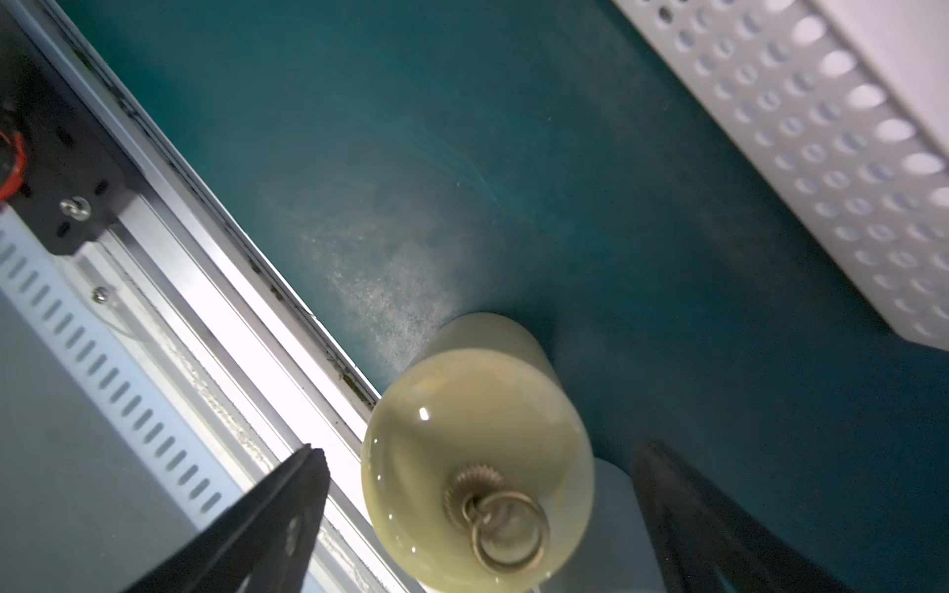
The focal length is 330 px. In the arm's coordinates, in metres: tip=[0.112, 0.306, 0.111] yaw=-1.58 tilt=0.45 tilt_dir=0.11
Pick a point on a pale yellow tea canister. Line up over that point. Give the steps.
Pale yellow tea canister: at (478, 412)
Going straight down, the gripper lands at: (477, 454)
Offset right in the image ≈ 0.000 m
Offset up in the image ≈ 0.011 m
Image right, in the arm's axes = (cos(yaw), sin(yaw)) = (cos(-1.58), sin(-1.58)) = (-0.009, -1.000)
Image up, in the arm's axes = (-sin(yaw), cos(yaw)) = (1.000, -0.009)
Move = offset right * image right + offset up * image up = 0.000 * (-0.009, -1.000) + 0.011 * (1.000, -0.009) = (0.011, 0.000) m
New position = tip + move = (0.112, 0.306) + (0.011, 0.000) = (0.123, 0.306) m
Distance to move = sqrt(0.011^2 + 0.000^2) = 0.011 m
Lined up before the move (within 0.02 m)? 0.011 < 0.02, so yes
